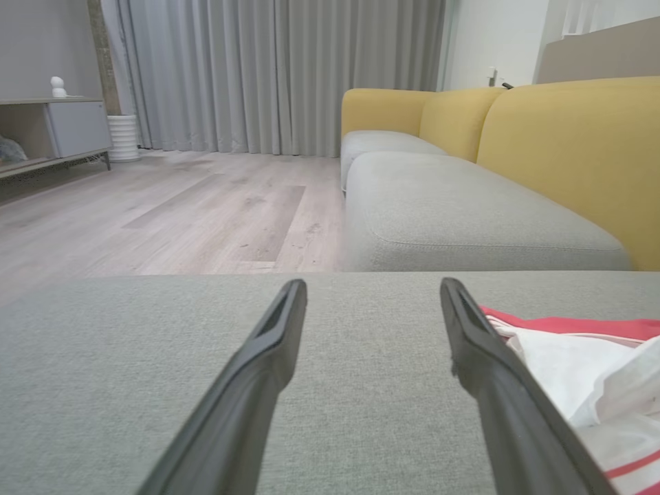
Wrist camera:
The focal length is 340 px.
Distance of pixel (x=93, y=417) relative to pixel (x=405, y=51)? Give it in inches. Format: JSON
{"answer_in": 146.7}
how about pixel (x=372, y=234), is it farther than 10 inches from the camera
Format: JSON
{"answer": true}
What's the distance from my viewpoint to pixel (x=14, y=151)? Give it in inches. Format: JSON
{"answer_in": 80.3}
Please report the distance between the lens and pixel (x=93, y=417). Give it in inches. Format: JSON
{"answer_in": 8.3}
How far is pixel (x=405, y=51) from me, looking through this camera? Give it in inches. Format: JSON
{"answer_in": 127.3}
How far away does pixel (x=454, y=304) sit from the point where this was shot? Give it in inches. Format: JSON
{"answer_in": 3.6}
